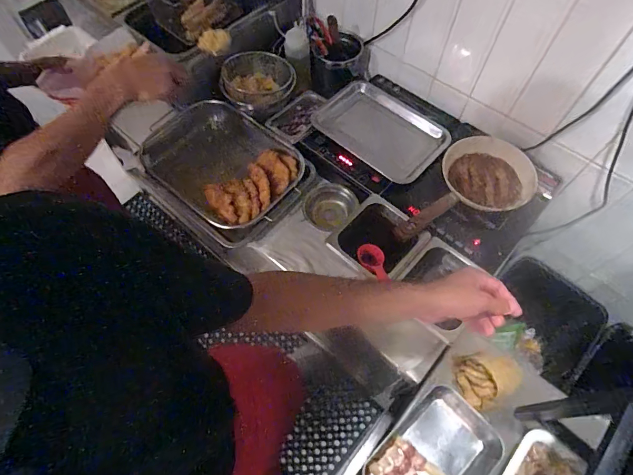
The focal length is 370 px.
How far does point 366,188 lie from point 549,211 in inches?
20.32

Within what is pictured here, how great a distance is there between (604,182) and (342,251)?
62.2cm

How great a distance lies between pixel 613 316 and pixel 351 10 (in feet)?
3.716

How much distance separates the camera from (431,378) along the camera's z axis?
735 mm

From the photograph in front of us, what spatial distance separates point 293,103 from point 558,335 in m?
1.035

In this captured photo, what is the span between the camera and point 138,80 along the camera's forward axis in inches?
37.26

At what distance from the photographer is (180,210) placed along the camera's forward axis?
0.871m

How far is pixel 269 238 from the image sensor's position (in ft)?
2.892

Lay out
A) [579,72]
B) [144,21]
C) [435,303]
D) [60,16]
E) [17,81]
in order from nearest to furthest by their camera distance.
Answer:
[435,303]
[579,72]
[17,81]
[144,21]
[60,16]

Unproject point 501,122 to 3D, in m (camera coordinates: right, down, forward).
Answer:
(0.454, -0.281, 0.918)

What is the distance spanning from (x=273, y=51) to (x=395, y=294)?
82.2 cm

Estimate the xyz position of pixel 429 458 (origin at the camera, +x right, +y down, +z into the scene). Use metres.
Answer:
(0.201, 0.392, 0.663)

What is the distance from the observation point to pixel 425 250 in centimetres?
81.3

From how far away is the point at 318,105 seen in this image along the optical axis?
1015 millimetres

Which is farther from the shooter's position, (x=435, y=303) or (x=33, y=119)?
(x=33, y=119)

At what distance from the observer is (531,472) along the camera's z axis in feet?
2.075

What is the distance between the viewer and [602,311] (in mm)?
1078

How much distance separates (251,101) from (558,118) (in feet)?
2.409

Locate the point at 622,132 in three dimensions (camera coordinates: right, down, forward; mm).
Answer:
(621, -213, 760)

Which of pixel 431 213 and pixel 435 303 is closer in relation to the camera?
pixel 435 303

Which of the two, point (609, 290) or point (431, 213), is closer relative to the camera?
point (431, 213)

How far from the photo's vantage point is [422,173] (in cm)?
89.1

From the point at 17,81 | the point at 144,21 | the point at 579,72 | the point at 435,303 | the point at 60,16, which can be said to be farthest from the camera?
the point at 60,16
